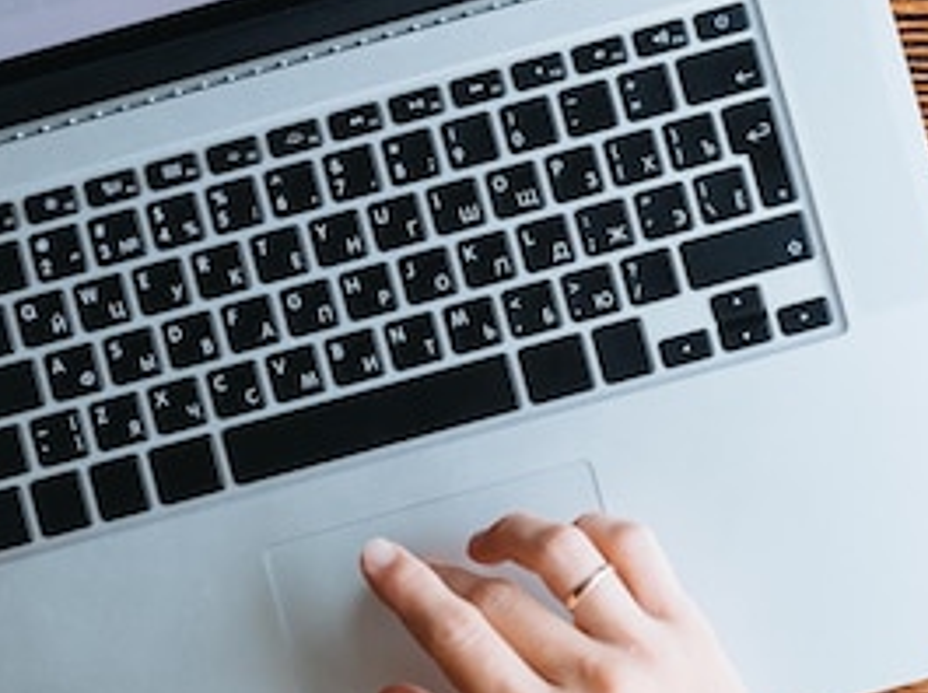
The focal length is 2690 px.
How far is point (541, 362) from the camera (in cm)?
82.9
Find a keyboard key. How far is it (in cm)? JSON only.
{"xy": [372, 418], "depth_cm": 82.7}
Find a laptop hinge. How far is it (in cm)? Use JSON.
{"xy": [288, 29], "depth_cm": 83.5}
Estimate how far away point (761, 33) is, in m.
0.84
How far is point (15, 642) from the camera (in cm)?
82.5
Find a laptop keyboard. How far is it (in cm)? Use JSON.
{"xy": [365, 278], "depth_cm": 83.0}
